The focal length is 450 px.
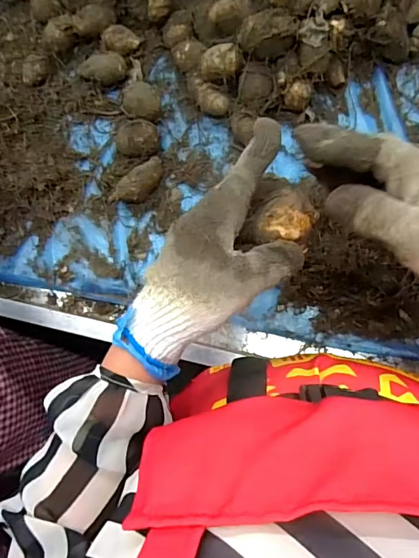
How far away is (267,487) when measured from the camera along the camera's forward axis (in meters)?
0.199

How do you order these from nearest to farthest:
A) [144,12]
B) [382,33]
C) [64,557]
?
[64,557]
[382,33]
[144,12]

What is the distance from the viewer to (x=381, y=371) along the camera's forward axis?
14.01 inches

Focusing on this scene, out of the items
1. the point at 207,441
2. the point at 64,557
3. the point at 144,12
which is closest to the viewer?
the point at 207,441

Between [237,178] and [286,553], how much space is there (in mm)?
220

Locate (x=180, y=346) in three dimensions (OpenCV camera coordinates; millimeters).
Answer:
(-20, 46, 304)

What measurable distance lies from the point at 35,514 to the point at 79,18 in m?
0.516

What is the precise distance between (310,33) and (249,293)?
31.5 centimetres

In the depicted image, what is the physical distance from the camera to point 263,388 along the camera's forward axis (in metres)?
0.344

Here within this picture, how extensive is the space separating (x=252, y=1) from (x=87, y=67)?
201mm

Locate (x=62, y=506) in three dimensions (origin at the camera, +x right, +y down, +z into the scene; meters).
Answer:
(-0.098, 0.151, 0.297)

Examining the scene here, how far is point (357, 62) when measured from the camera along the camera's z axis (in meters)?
0.509

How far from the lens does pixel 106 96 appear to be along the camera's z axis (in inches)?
21.18

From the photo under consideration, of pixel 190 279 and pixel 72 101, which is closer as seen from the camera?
pixel 190 279

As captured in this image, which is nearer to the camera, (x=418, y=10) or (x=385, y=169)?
(x=385, y=169)

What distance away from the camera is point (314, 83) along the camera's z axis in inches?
19.29

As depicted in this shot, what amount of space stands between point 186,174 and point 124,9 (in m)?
0.217

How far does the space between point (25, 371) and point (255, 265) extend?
0.426m

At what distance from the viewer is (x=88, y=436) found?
299mm

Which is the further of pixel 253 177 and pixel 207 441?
pixel 253 177

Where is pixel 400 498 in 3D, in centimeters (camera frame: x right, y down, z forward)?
(7.5, 8.6, 17.6)

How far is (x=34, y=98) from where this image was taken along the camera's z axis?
0.546 metres

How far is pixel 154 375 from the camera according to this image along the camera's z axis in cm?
29.8
